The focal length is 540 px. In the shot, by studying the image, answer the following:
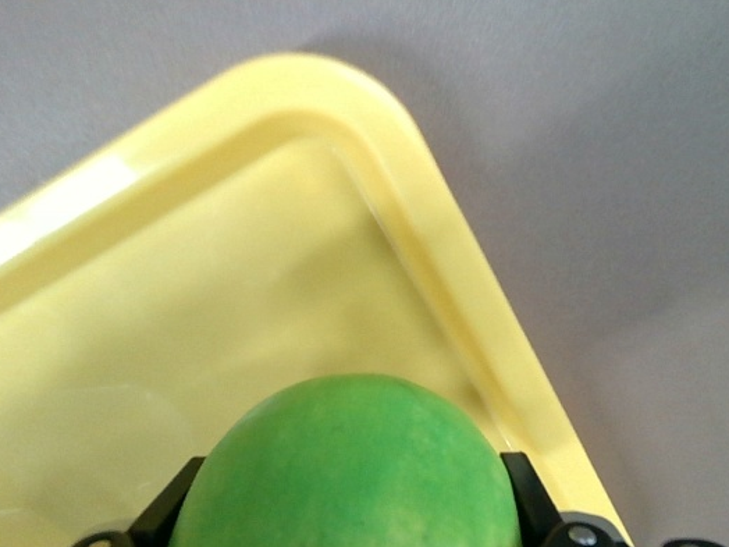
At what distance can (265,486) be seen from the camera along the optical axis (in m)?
0.106

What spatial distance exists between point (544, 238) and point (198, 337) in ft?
0.412

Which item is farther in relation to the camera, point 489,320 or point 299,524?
point 489,320

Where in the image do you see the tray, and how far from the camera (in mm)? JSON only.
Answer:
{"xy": [224, 256], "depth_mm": 179}

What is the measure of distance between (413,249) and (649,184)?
88mm

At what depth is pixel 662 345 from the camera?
0.202m

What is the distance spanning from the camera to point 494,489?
11.5cm

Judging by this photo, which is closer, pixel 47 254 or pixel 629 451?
pixel 47 254

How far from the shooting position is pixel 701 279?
0.632 ft

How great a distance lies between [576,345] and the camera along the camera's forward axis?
0.201 metres

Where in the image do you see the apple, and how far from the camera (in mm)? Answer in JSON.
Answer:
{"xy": [342, 521], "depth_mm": 98}

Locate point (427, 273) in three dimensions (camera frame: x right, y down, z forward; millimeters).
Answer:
(20, 0, 168)

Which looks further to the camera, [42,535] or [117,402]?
[42,535]

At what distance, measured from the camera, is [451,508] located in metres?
0.103

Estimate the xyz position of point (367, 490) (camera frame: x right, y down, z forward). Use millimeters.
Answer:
(1, 41, 102)

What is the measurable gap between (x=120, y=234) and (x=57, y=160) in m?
0.034

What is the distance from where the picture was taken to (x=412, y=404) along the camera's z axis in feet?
0.411

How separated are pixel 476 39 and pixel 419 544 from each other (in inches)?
5.54

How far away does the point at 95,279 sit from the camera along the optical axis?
179 mm
